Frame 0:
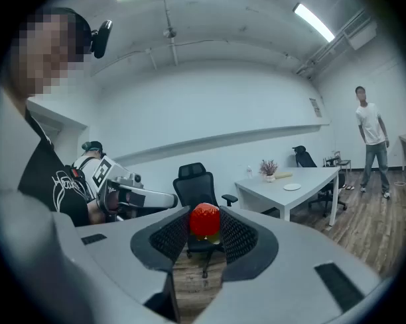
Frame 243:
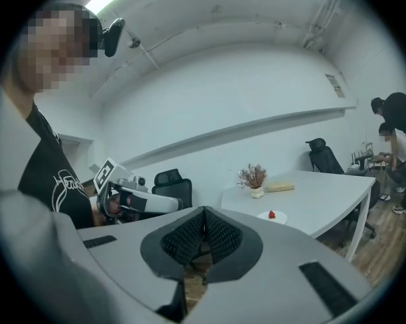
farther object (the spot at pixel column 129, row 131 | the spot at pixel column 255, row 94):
The spot at pixel column 129, row 131.
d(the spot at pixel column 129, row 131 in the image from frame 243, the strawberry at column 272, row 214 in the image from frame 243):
2.01 meters.
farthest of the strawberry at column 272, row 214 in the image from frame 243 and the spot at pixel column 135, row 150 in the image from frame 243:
The spot at pixel column 135, row 150 in the image from frame 243.
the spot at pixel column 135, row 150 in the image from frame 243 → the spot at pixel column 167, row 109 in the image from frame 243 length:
0.80 meters.
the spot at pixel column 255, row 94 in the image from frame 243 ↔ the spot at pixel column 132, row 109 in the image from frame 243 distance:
1.95 meters.
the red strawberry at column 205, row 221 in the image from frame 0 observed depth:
0.09 meters.
